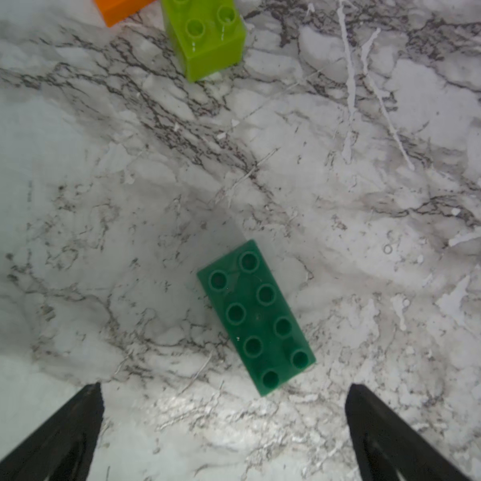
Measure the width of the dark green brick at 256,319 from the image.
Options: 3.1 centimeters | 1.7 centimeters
3.1 centimeters
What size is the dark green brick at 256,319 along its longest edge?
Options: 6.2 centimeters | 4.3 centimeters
6.2 centimeters
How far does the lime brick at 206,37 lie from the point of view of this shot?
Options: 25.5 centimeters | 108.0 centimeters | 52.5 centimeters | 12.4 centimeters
12.4 centimeters
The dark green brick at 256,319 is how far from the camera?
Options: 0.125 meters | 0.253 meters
0.125 meters
